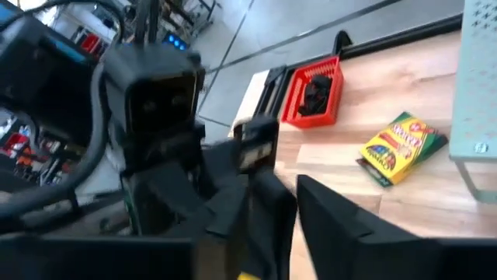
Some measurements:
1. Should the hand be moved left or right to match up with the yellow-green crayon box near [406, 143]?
Right
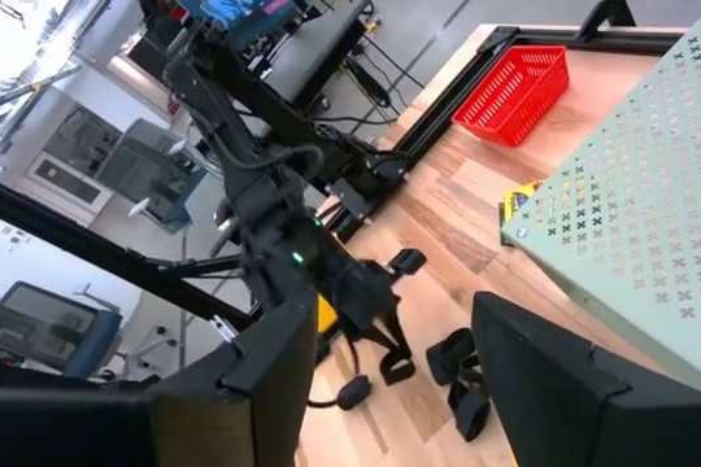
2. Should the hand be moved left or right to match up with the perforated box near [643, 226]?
Right
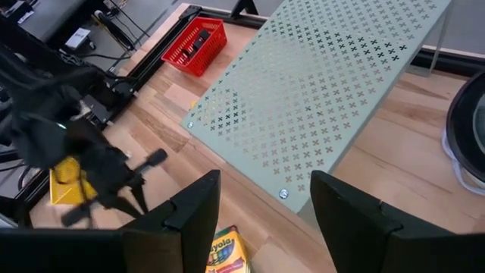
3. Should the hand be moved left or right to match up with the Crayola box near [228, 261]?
Left
